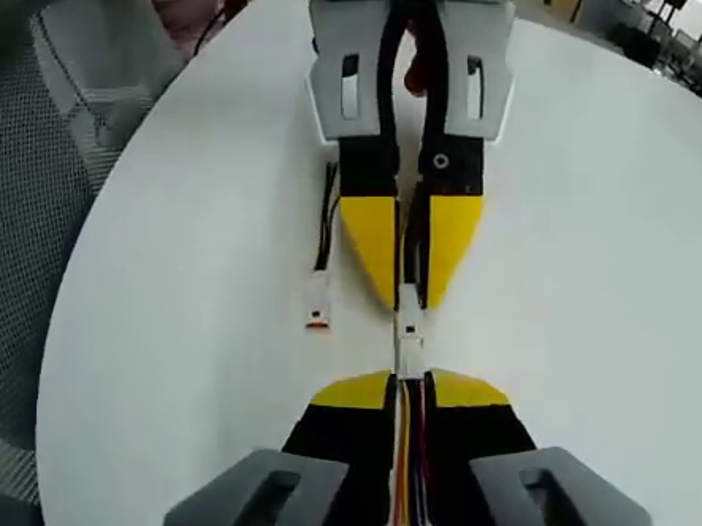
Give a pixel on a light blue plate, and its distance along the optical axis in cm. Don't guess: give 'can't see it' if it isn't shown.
can't see it
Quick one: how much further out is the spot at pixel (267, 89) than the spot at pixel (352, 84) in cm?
12.5cm farther.
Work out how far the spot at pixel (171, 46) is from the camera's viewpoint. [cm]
Looks like 25.2cm.
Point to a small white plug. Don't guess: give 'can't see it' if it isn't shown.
(319, 293)
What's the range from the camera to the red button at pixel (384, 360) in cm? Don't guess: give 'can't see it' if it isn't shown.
can't see it
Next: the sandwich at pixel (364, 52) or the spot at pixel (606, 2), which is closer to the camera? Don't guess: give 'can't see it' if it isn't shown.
can't see it
